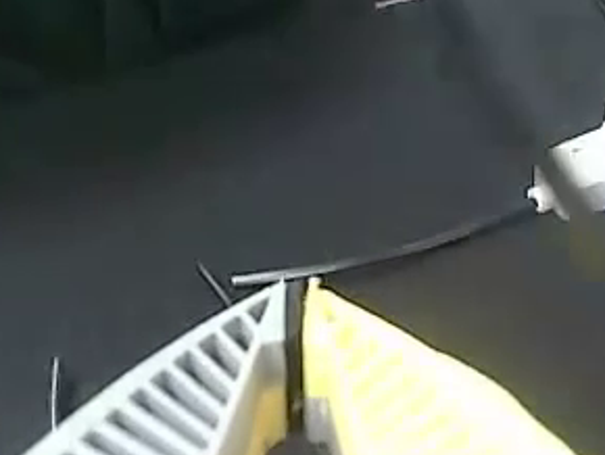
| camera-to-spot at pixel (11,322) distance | 36.4 cm. |
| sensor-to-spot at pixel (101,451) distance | 9.5 cm. |
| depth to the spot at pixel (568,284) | 34.9 cm. |
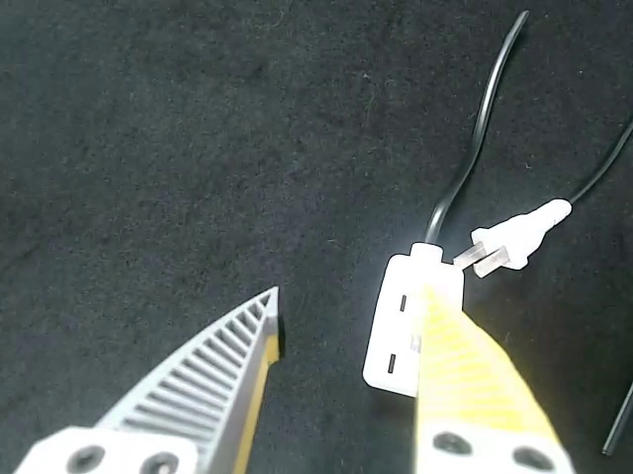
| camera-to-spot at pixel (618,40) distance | 21.3 cm. |
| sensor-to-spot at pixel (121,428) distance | 8.2 cm. |
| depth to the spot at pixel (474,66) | 21.1 cm. |
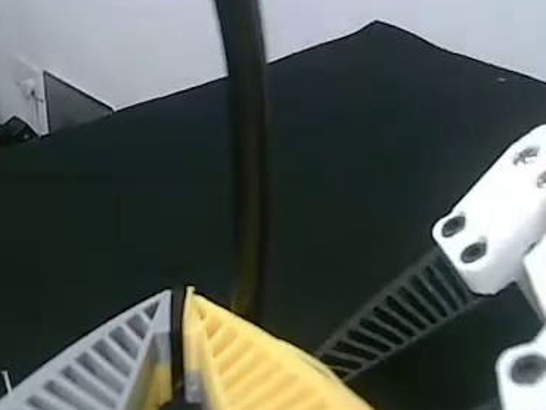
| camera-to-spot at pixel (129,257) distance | 40.7 cm. |
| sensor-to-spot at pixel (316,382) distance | 9.8 cm. |
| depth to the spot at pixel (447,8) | 77.0 cm. |
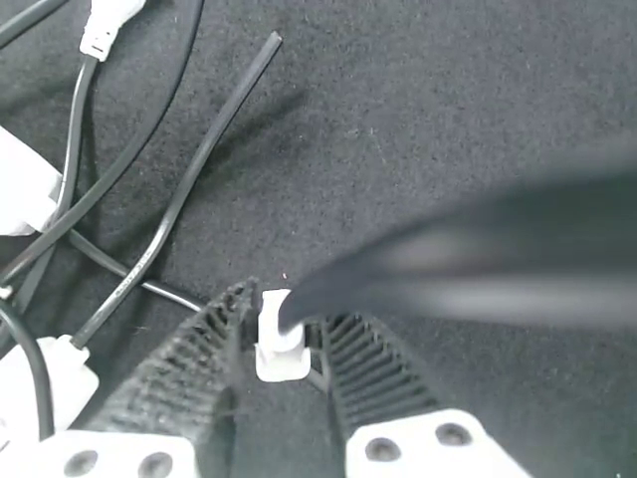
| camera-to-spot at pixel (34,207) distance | 16.2 cm. |
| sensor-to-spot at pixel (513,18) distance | 16.9 cm. |
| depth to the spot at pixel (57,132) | 17.5 cm. |
